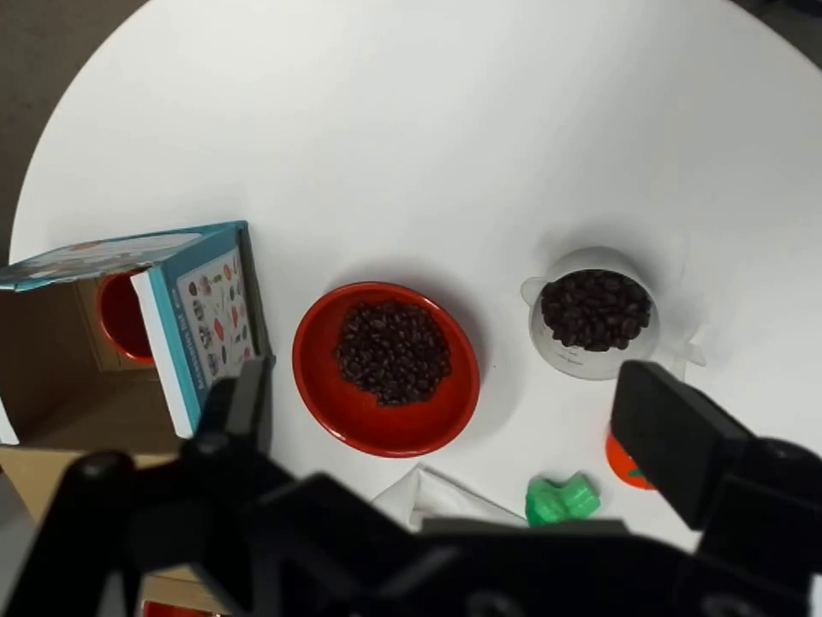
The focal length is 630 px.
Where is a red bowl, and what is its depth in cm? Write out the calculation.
Location: (411, 429)
Edge pixels: (299, 326), (472, 413)
Apparent span = √((472 - 299)² + (413 - 326)²) = 194 px
Real span ≈ 16.5 cm
Depth = focal length × real span / apparent span = 630 × 16.5 / 194 = 53.6 cm
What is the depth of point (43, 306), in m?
0.634
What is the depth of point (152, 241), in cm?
59.1
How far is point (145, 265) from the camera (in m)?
0.467
